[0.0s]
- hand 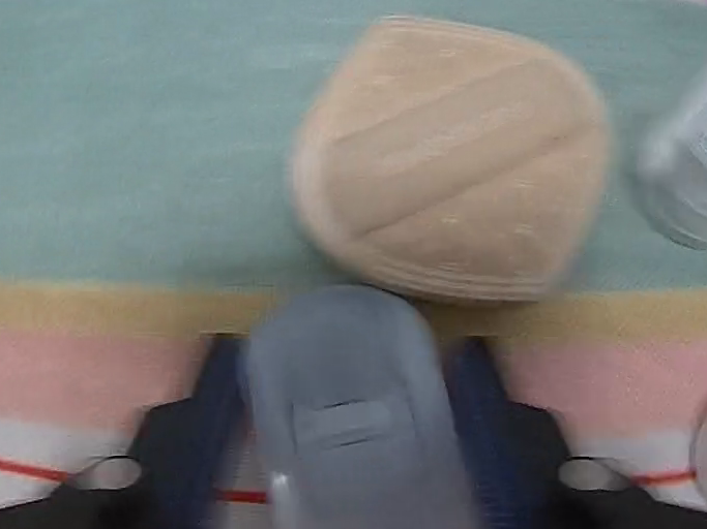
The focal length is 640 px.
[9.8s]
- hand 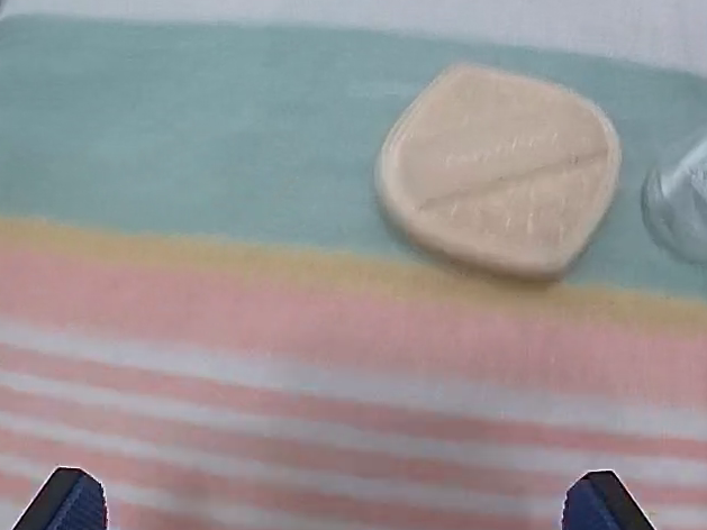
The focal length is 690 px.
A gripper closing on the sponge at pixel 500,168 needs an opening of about 2.5in.
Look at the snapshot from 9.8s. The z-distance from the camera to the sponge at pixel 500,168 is 7.1in.
